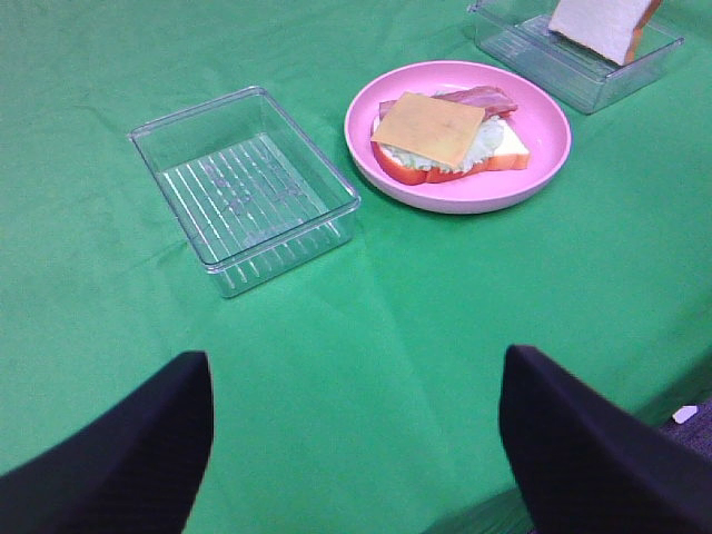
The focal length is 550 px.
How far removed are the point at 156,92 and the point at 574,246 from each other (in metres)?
0.469

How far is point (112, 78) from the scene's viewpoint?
0.643 meters

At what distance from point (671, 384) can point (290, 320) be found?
27.7cm

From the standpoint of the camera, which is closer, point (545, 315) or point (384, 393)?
point (384, 393)

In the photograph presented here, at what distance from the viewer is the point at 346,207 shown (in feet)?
1.426

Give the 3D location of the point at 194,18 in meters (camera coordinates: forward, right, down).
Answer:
(0.731, -0.211, -0.297)

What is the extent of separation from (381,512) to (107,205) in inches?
14.05

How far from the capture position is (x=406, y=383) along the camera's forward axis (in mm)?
387

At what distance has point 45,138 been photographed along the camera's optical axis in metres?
0.571

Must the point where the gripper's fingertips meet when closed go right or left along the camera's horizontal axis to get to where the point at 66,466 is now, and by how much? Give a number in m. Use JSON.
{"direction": "left", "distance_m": 0.039}

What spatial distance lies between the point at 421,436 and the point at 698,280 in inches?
10.27

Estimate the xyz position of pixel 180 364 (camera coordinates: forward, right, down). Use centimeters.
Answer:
(10.8, -3.4, 2.4)

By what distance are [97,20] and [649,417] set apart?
76.9cm

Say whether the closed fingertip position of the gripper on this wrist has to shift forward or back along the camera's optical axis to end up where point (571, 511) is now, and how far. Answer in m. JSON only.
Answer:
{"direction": "back", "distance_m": 0.032}

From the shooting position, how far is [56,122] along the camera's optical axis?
589mm

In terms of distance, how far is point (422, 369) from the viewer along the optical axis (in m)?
0.393

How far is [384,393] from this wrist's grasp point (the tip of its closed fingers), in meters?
0.272

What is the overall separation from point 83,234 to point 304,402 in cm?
25.6

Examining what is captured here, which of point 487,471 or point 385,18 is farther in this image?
point 385,18

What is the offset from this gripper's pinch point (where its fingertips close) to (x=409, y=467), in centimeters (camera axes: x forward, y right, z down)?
(22.9, 3.6, 11.1)

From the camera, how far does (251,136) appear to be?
0.564m

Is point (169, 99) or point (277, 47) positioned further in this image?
point (277, 47)

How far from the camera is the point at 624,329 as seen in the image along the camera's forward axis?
1.351ft

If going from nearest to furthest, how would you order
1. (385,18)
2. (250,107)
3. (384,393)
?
(384,393) → (250,107) → (385,18)

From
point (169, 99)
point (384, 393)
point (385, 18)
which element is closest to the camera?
point (384, 393)

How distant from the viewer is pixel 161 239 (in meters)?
0.478

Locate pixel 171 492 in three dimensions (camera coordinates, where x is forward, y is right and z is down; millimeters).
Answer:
(97, -32, 44)
